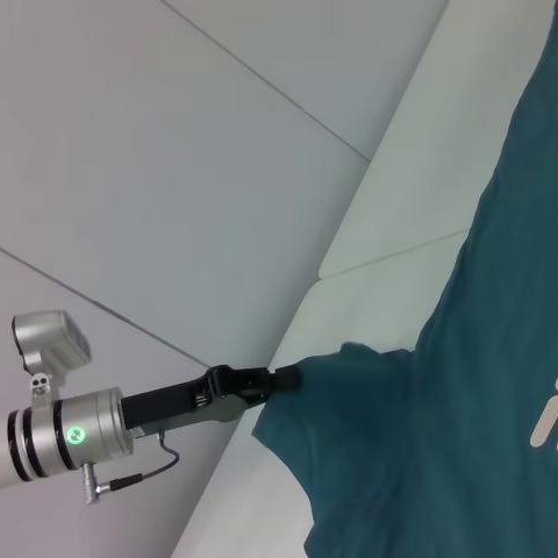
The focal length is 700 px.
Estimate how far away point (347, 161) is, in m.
1.029
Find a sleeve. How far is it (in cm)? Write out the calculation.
Location: (324, 427)
Edges: (303, 386), (381, 450)
Size in pixels = sqrt((381 - 303)^2 + (450 - 386)^2) = 101 px
Real size: about 8.3 cm
Depth = focal length * real size / size in pixels = 700 * 8.3 / 101 = 57.5 cm
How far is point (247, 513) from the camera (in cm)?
74.1
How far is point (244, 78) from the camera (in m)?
0.959
